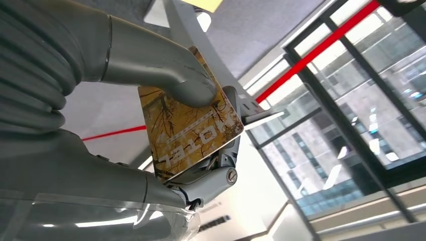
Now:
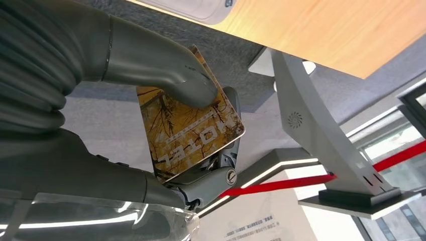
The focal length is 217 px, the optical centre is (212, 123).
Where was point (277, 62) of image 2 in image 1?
[169, 11]
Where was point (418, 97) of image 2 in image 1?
[296, 47]
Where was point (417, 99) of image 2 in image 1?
[295, 48]
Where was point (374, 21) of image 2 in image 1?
out of view
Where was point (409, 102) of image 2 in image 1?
[290, 51]
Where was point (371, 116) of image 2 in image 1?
[265, 65]
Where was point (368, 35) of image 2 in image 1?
out of view
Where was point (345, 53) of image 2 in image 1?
out of view
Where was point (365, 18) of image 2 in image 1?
out of view
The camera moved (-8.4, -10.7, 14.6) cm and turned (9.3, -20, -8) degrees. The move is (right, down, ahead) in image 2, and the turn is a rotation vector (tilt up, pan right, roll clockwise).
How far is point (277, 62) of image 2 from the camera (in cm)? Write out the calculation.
Same point in image 1: (169, 11)
Lens distortion: small
With the camera's turn undone = (169, 11) rotated by (-9.3, 20, 8) degrees = (259, 53)
Shift in x = 259 − 277 = -18 px
Pixels from centre = 259 − 212 = 47 px
Depth = (focal length × move right − pixels from centre × move ahead) ÷ shift = (217 × (-8.4) − 47 × 14.6) ÷ (-18) = (-1822.8 − 686.2) ÷ (-18) = -2509 ÷ (-18) = 139.4 cm
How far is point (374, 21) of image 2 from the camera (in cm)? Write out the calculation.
Same point in image 1: out of view, so can't triangulate
Depth ≈ 34.1 cm
